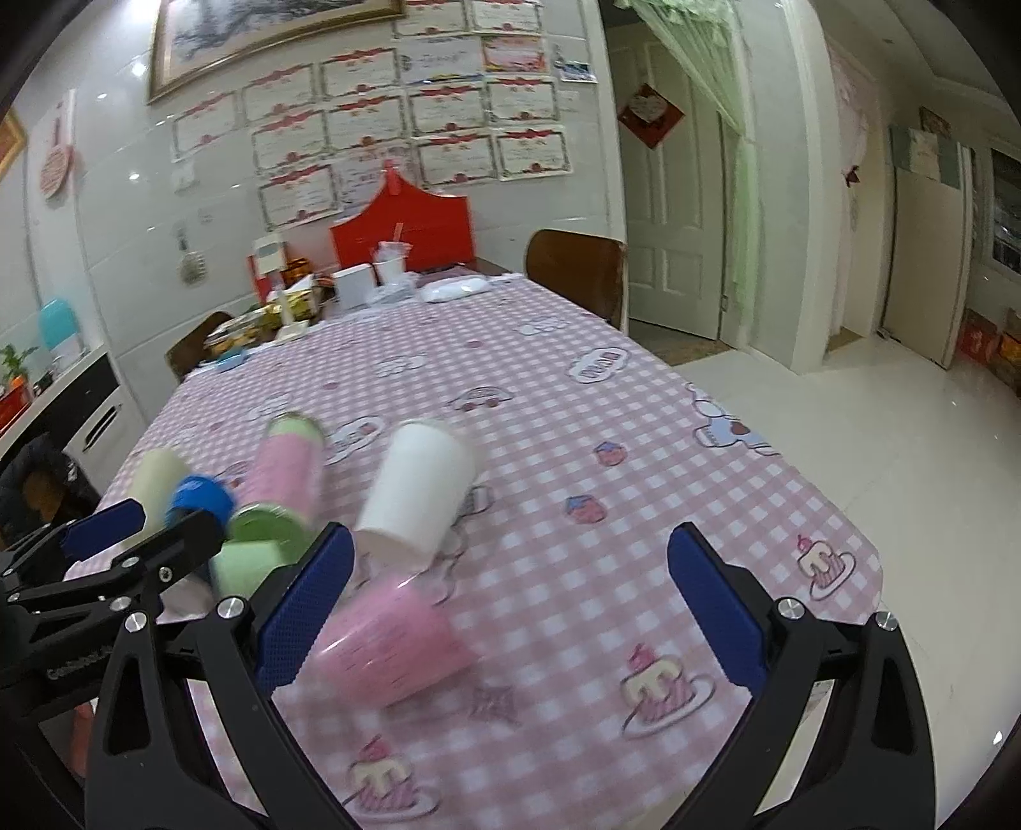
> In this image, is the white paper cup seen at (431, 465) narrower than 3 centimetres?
No.
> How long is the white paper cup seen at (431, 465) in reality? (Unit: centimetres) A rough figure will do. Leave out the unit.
10
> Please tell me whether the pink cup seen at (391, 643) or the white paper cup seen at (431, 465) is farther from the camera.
white paper cup
